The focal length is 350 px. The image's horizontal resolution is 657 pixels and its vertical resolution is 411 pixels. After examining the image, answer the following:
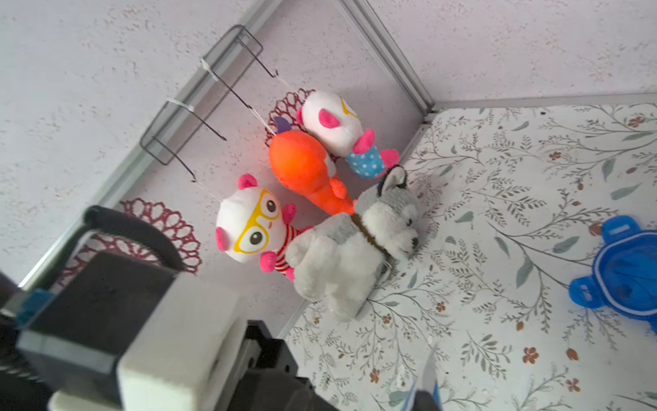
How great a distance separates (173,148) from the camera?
602mm

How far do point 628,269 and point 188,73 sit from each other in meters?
0.66

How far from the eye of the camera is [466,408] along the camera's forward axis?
363mm

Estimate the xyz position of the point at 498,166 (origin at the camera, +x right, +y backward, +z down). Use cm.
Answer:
(26.7, -52.5, -5.7)

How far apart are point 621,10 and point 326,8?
48.0 cm

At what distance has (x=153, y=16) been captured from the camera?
582 mm

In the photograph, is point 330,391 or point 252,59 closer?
point 330,391

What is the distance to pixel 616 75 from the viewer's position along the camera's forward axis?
44.5 centimetres

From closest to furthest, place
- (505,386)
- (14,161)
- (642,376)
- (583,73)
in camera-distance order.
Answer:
(642,376) → (505,386) → (583,73) → (14,161)

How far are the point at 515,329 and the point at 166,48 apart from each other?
2.080ft

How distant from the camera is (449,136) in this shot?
65.5cm

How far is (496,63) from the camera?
579 millimetres

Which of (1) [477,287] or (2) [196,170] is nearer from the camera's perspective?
(1) [477,287]

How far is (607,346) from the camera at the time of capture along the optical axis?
300 mm

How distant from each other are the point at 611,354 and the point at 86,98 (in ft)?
2.41

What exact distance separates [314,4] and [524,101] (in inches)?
16.45

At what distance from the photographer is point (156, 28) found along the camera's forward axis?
587 millimetres

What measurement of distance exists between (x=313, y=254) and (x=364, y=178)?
223mm

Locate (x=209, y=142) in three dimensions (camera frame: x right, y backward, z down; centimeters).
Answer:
(-20.2, -63.0, -10.0)

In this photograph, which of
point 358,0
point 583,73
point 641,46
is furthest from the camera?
point 358,0

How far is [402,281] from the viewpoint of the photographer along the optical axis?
0.54 meters

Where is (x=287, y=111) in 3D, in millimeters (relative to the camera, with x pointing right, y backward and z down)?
(-75, -690, -168)

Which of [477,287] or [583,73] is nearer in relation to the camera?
[477,287]
